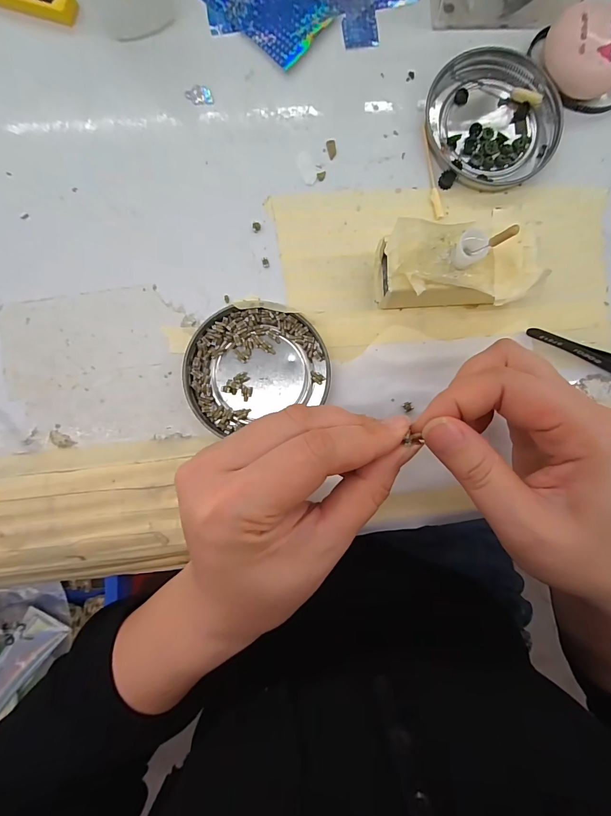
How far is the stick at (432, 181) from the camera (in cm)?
22.3
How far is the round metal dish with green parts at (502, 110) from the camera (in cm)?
22.3
